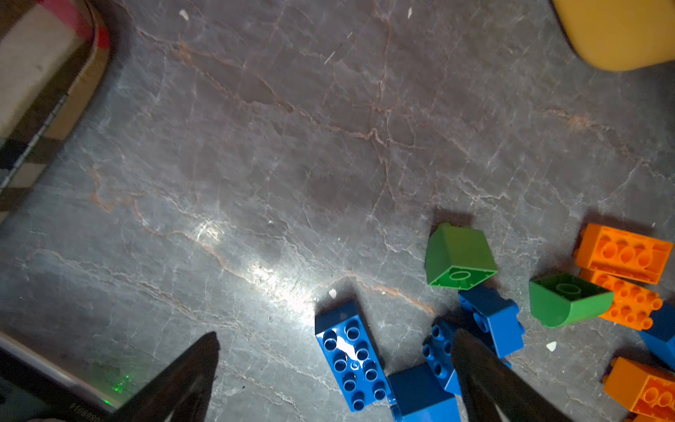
Q1. In a Ken Burns effect going from the chunky blue brick at pixel x=345, y=343 to the green brick at pixel x=460, y=261, does the view drift right or left?
A1. Right

Q2. Which way would a fan aimed from the green brick at pixel x=460, y=261 at the chunky blue brick at pixel x=345, y=343 push the air, left or right as seen by the camera?
A2. Left

Q3. Viewed upside down, would the green brick at pixel x=460, y=261 look higher in the photo than the chunky blue brick at pixel x=345, y=343?
A3. No

